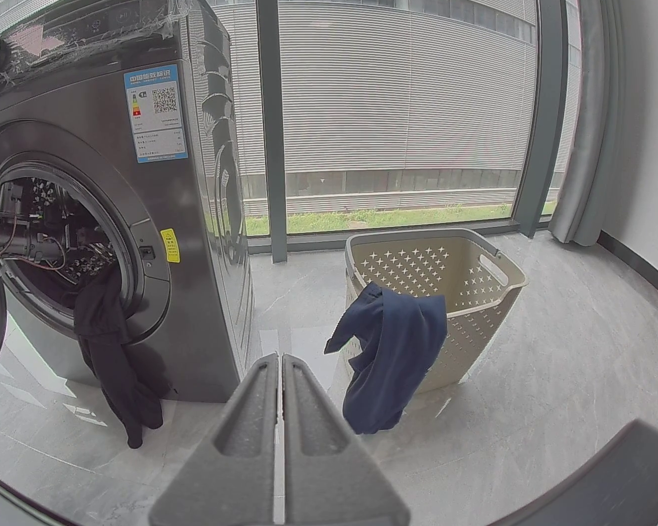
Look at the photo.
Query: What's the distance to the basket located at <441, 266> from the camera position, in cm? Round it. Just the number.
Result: 76
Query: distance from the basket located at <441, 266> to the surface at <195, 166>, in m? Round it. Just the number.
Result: 0.70
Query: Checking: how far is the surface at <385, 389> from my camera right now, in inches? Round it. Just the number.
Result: 19
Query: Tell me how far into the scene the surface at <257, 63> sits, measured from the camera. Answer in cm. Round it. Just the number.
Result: 75
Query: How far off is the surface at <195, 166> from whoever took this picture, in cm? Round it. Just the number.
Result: 27
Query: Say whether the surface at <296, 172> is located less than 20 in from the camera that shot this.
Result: No.
